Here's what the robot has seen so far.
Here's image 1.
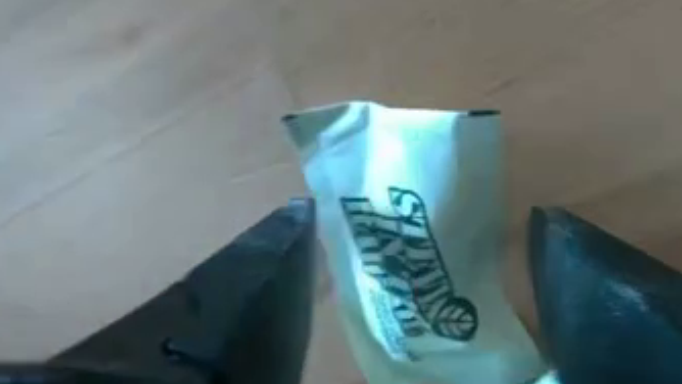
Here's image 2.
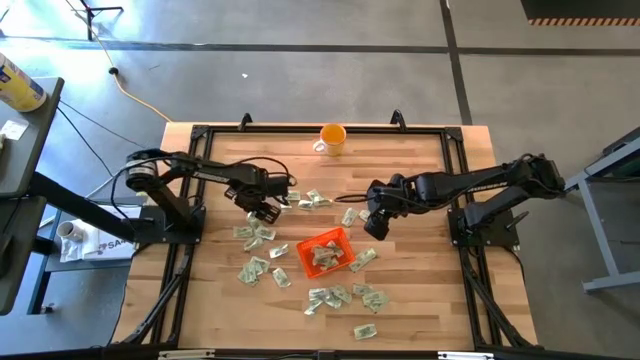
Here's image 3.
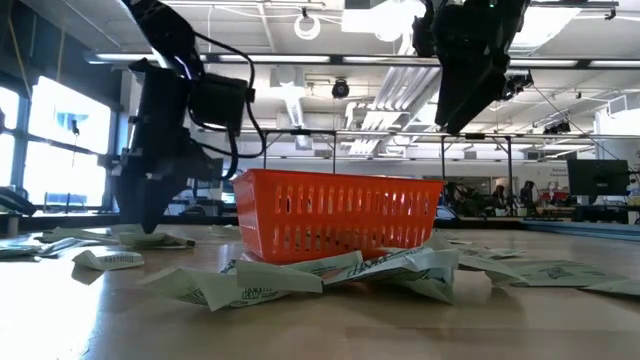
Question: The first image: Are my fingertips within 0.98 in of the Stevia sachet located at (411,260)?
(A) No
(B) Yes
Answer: B

